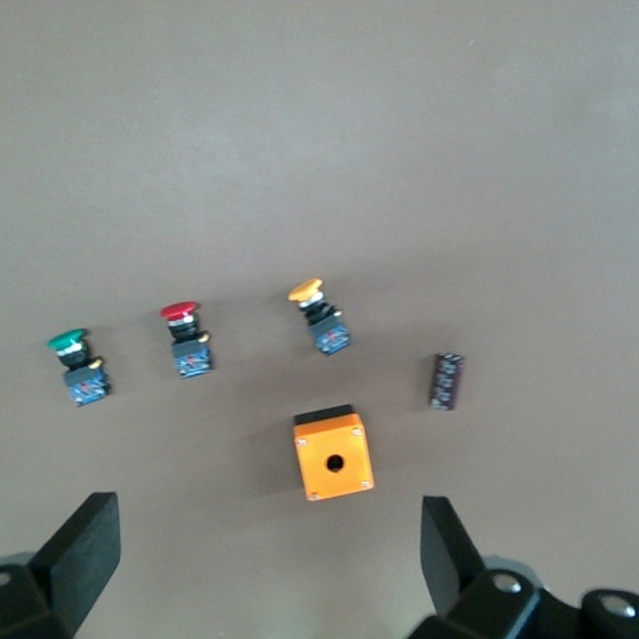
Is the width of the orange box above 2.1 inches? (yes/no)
Yes.

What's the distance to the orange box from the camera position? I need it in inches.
Roughly 21.8 inches from the viewpoint.

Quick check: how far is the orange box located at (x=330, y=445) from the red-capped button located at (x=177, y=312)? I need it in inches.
That's roughly 8.5 inches.

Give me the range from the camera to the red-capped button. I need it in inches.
Roughly 21.6 inches from the viewpoint.

